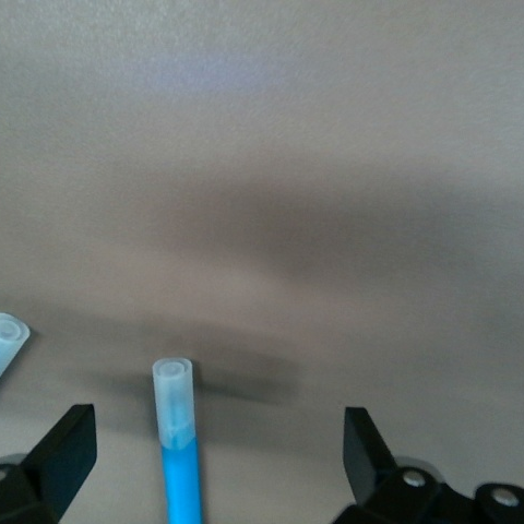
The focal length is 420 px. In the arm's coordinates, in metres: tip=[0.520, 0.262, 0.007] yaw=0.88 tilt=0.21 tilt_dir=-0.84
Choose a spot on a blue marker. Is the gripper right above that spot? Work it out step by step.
Blue marker: pixel (179, 437)
Where the gripper would land: (227, 397)
Offset right in the picture ≈ -0.020 m
Offset up in the picture ≈ -0.012 m
Picture right, in the arm's axes = (cos(yaw), sin(yaw)) = (cos(0.88), sin(0.88)) = (0.637, 0.771)
Picture up, in the arm's axes = (-sin(yaw), cos(yaw)) = (-0.771, 0.637)
Move = offset right × picture right + offset up × picture up = -0.020 × (0.637, 0.771) + (-0.012) × (-0.771, 0.637) = (-0.003, -0.023) m
New position = tip + move = (0.520, 0.262) + (-0.003, -0.023) = (0.517, 0.239) m
Distance to move = √((-0.003)² + (-0.023)²) = 0.023 m
Lined up (within 0.02 m)? 0.023 ≥ 0.02, so no
